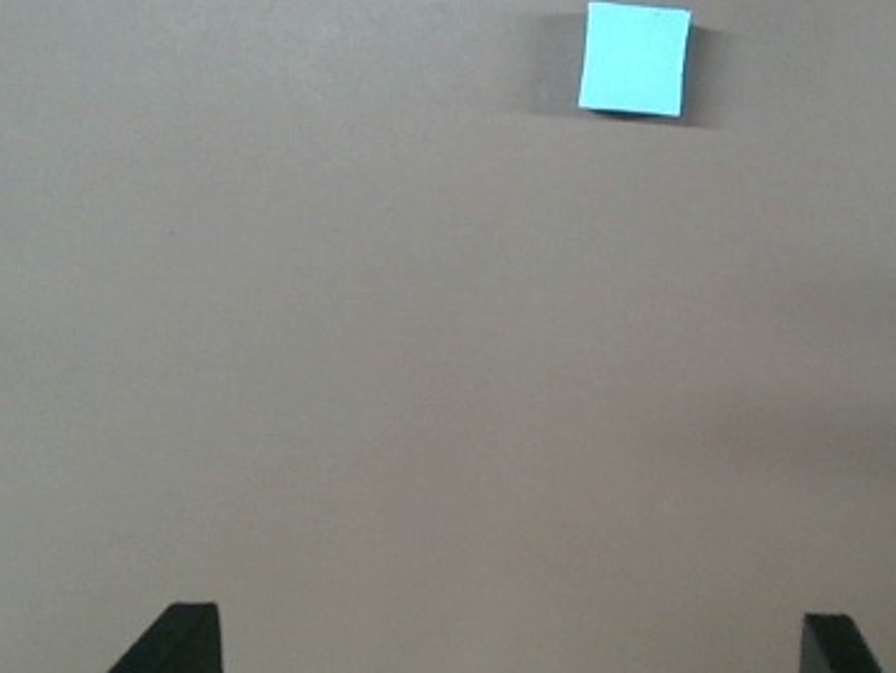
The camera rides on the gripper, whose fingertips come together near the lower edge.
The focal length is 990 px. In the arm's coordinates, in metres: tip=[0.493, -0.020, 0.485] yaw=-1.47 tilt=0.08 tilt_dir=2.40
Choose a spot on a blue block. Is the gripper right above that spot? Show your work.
Blue block: pixel (635, 44)
Where the gripper would land: (601, 289)
Gap right in the picture ~ 0.024 m
Gap up in the picture ~ 0.147 m
Picture right, in the arm's axes = (cos(yaw), sin(yaw)) = (cos(-1.47), sin(-1.47)) = (0.101, -0.995)
Picture up, in the arm's axes = (-sin(yaw), cos(yaw)) = (0.995, 0.101)
Move = gap right * picture right + gap up * picture up = 0.024 * (0.101, -0.995) + 0.147 * (0.995, 0.101) = (0.149, -0.009) m
New position = tip + move = (0.493, -0.020) + (0.149, -0.009) = (0.642, -0.029) m
Distance to move = sqrt(0.149**2 + (-0.009)**2) = 0.149 m
Lined up (within 0.02 m)? 0.149 >= 0.02, so no
